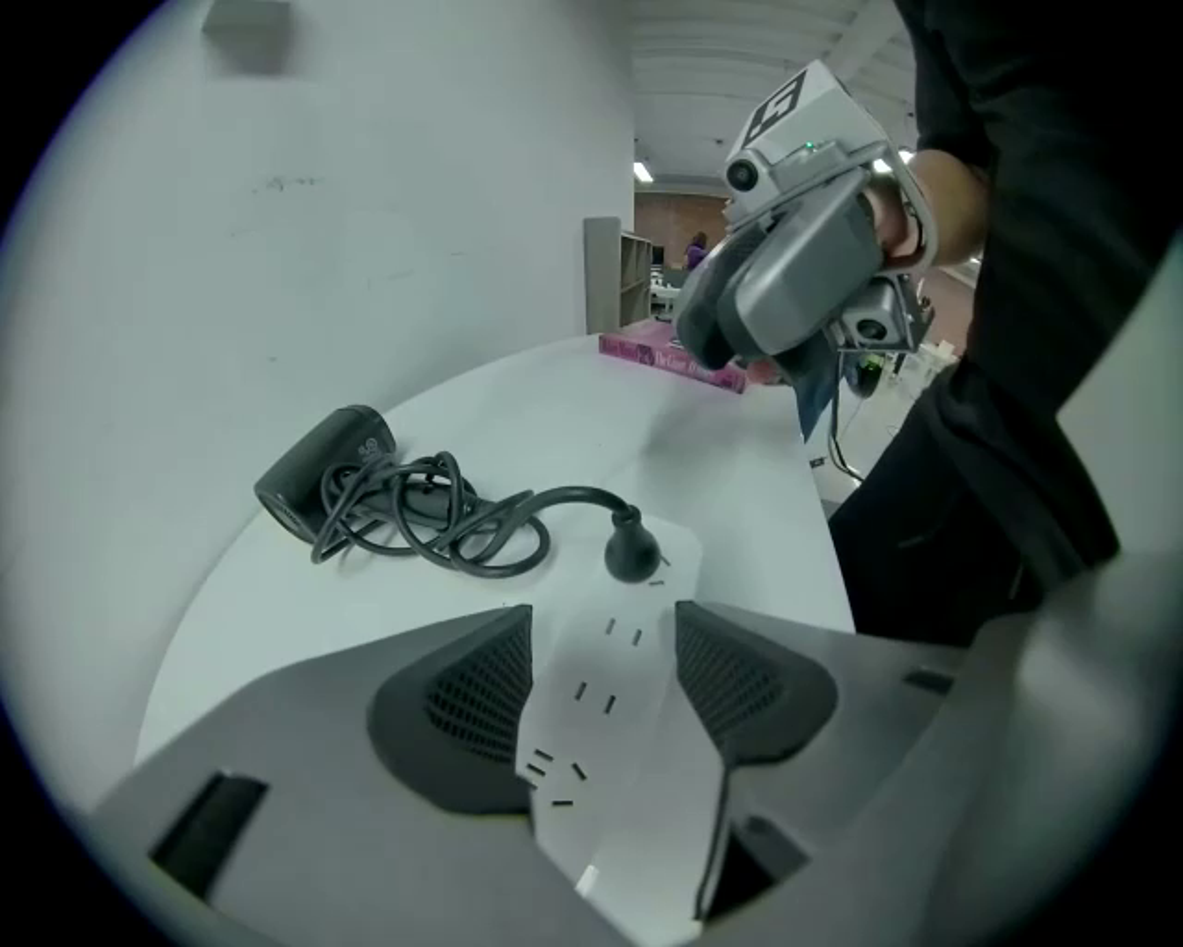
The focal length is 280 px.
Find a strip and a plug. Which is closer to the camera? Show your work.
Strip: at (601, 724), depth ≈ 9.1 cm
Plug: at (633, 550), depth ≈ 12.9 cm
Comparison: 9.1 < 12.9
Closer: strip
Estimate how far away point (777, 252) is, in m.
0.06
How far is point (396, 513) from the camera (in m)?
0.15
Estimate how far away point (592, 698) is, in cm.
9.9
